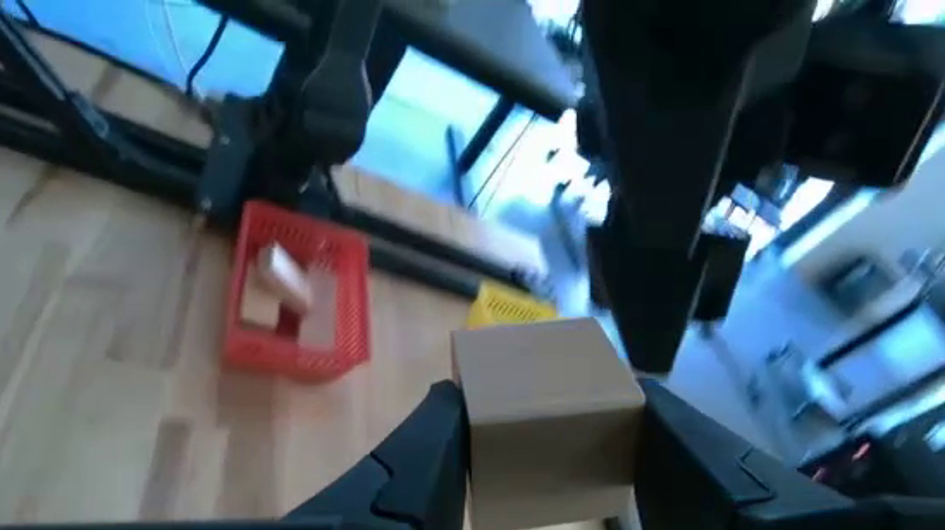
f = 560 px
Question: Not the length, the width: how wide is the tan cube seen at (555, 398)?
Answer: Approximately 2.8cm

